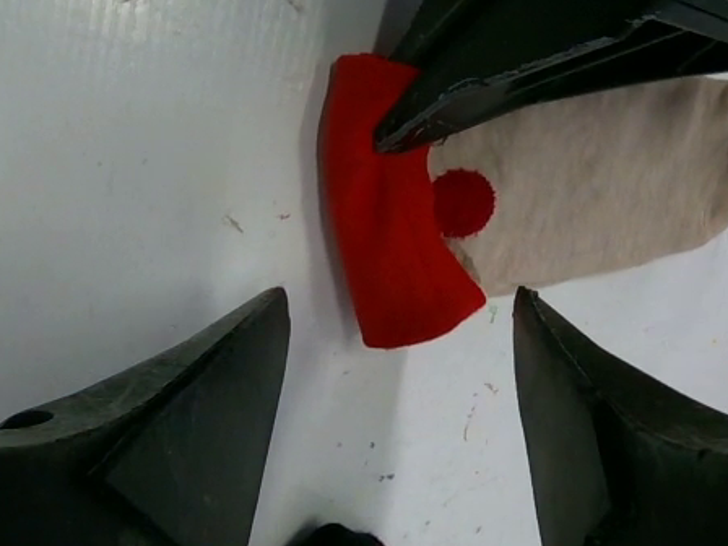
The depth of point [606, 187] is 25.4 centimeters.
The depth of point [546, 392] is 10.7 centimeters.
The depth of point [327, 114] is 17.5 centimeters.
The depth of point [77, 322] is 15.6 centimeters.
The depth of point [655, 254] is 28.4 centimeters.
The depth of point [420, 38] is 15.3 centimeters.
